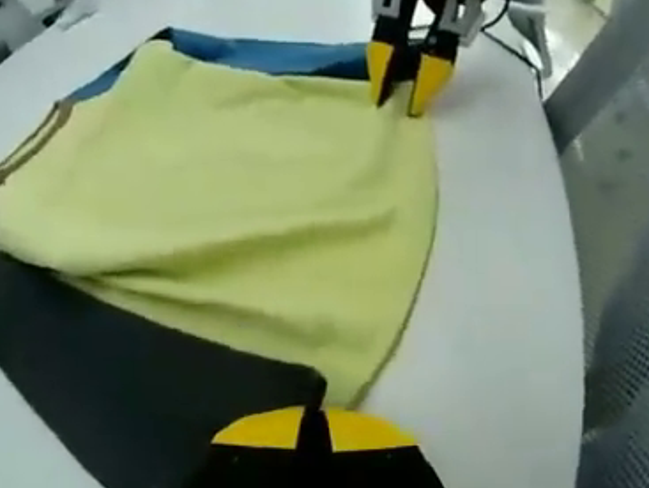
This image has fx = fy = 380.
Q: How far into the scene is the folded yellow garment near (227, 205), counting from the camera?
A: approximately 21.9 cm
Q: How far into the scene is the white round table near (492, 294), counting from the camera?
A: approximately 17.5 cm
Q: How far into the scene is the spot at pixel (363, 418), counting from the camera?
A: approximately 10.3 cm
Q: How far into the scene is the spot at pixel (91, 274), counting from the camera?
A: approximately 18.6 cm
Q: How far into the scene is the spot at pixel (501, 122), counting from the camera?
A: approximately 25.9 cm
